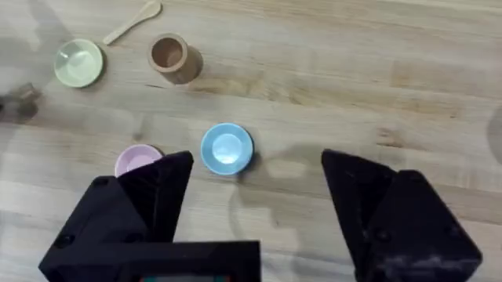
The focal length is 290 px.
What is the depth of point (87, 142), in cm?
45.1
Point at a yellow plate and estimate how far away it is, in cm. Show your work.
Pixel: (79, 56)
Edge pixels: (54, 63), (103, 63)
Size in the image = 103 - 54 = 49 px
Real size ~ 8.0 cm
Distance = focal length * real size / size in the image = 290 * 8.0 / 49 = 47.3 cm
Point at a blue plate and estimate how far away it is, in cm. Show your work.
Pixel: (227, 141)
Edge pixels: (227, 123), (227, 175)
Size in the image = 175 - 123 = 52 px
Real size ~ 7.7 cm
Distance = focal length * real size / size in the image = 290 * 7.7 / 52 = 42.9 cm
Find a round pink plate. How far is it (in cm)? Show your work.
Pixel: (140, 155)
Edge pixels: (115, 165), (155, 148)
Size in the image = sqrt((155 - 115)**2 + (165 - 148)**2) = 43 px
Real size ~ 6.4 cm
Distance = focal length * real size / size in the image = 290 * 6.4 / 43 = 43.2 cm
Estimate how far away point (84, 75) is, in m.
0.457
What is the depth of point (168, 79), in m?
0.436
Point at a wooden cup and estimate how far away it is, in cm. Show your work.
Pixel: (175, 59)
Edge pixels: (153, 41), (196, 76)
Size in the image = sqrt((196 - 153)**2 + (76 - 41)**2) = 55 px
Real size ~ 7.7 cm
Distance = focal length * real size / size in the image = 290 * 7.7 / 55 = 40.6 cm
